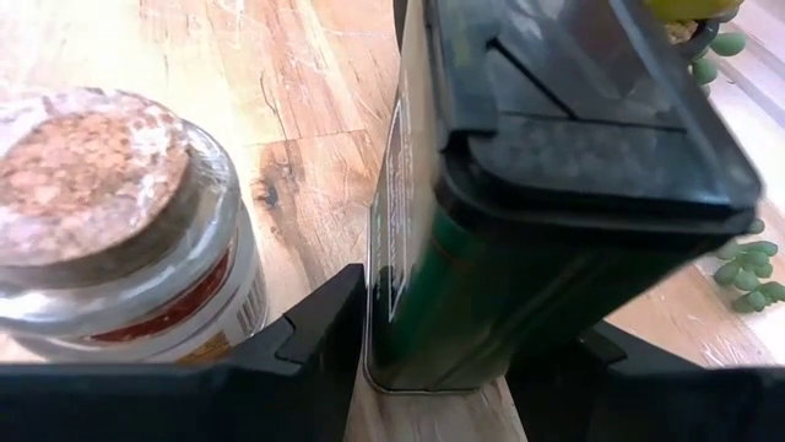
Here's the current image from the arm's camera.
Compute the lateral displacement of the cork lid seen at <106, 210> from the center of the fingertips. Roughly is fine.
The side-to-side move that centers the gripper on the cork lid seen at <106, 210> is 5 centimeters to the left.

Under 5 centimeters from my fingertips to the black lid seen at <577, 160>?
No

